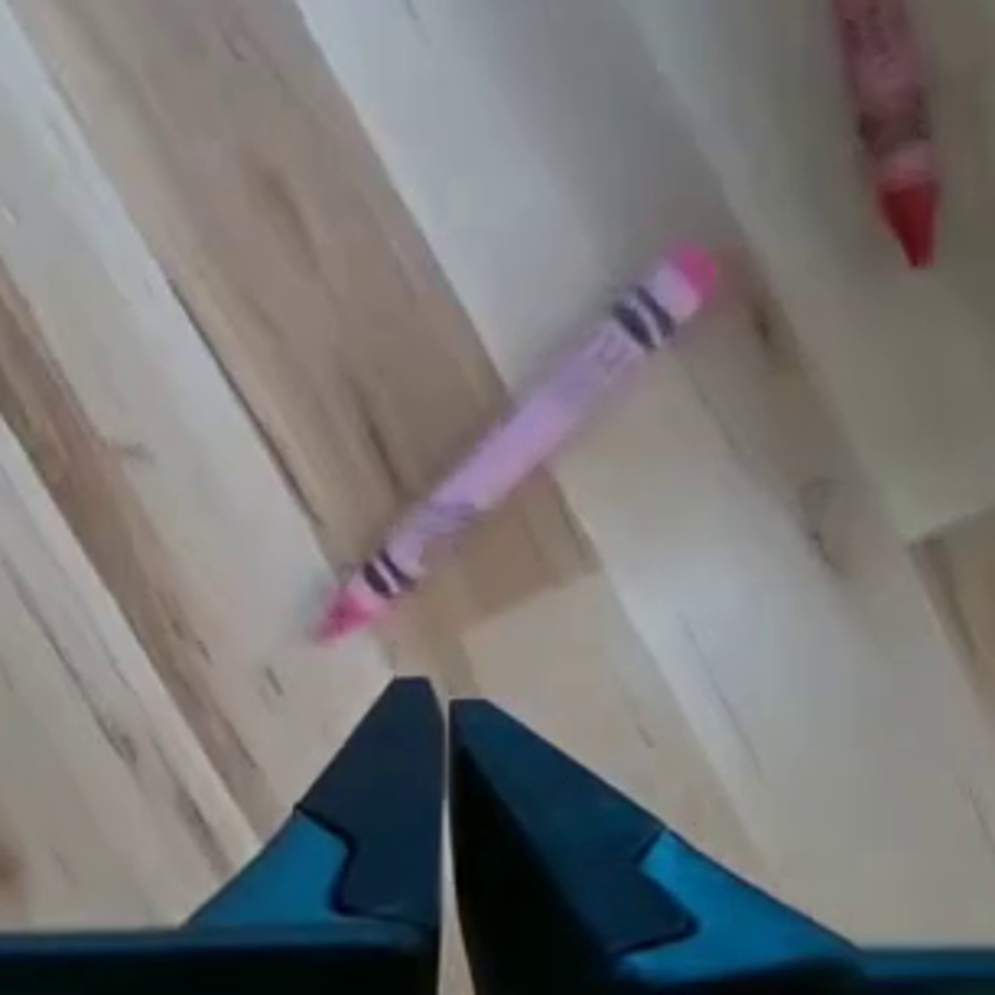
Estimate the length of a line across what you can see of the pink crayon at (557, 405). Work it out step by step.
Actual size ≈ 9.3 cm
Endpoints: (325, 639), (706, 257)
Size in pixels = √((706 − 325)² + (639 − 257)²) = 540 px
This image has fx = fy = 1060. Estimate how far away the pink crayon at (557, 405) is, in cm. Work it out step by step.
Distance from the camera = focal length × actual size / size in pixels = 1060 × 9.3 / 540 = 18.3 cm
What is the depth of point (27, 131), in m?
0.189
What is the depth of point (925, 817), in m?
0.180
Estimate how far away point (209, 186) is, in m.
0.183
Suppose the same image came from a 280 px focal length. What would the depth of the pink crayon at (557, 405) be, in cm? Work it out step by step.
Distance from the camera = focal length × actual size / size in pixels = 280 × 9.3 / 540 = 4.8 cm
